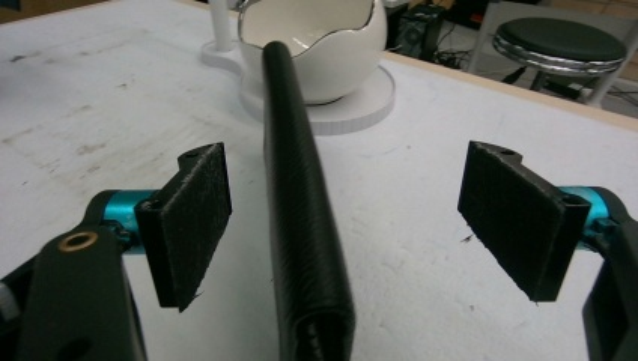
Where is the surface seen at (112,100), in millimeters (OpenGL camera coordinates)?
(-215, 83, -338)

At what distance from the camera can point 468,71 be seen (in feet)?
5.662

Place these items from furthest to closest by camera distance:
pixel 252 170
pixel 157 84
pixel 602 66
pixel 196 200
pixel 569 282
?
pixel 602 66 > pixel 157 84 > pixel 252 170 > pixel 569 282 > pixel 196 200

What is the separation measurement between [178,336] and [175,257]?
11.7 cm

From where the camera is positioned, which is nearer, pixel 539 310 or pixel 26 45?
pixel 539 310

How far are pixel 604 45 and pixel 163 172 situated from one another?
109.0cm

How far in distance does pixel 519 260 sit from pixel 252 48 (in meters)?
0.252

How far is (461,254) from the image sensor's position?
20.9 centimetres

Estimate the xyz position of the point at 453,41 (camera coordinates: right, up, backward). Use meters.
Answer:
(0.886, 0.913, -2.139)

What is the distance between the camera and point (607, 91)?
1.581 meters

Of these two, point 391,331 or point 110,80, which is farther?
point 110,80

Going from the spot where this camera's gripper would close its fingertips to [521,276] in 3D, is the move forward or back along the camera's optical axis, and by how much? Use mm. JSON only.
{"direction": "back", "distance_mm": 27}

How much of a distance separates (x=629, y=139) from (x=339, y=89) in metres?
0.287

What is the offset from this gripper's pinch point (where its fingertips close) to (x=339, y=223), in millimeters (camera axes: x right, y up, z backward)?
(5, -23, -113)

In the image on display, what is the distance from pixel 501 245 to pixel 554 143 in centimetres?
27.7

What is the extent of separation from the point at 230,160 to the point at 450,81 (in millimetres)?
281

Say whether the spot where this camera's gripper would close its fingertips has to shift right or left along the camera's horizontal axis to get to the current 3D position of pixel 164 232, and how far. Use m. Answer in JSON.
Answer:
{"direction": "left", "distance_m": 0.043}

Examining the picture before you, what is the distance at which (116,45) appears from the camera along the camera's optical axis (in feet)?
1.459

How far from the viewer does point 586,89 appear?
5.680 feet

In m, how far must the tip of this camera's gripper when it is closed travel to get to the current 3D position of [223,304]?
0.111

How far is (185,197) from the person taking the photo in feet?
0.268

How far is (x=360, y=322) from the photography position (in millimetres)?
176

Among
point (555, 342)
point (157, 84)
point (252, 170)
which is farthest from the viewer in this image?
point (157, 84)

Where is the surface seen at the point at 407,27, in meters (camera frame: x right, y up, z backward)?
(0.440, 0.761, -1.627)

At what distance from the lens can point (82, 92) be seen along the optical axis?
0.348 metres

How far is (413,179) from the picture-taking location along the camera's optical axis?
0.856 ft
